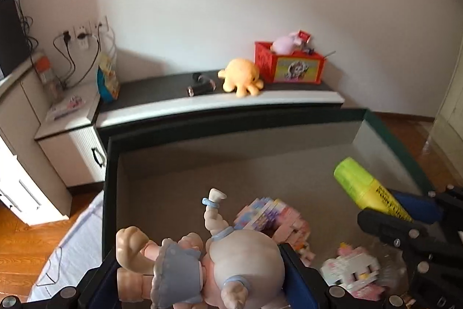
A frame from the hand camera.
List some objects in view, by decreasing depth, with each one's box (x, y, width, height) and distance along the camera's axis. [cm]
red toy box: [255, 42, 71, 42]; 92.3 cm
orange octopus plush: [218, 58, 46, 39]; 85.7 cm
white drawer cabinet: [35, 84, 72, 103]; 82.8 cm
pink block toy: [234, 198, 81, 68]; 15.0 cm

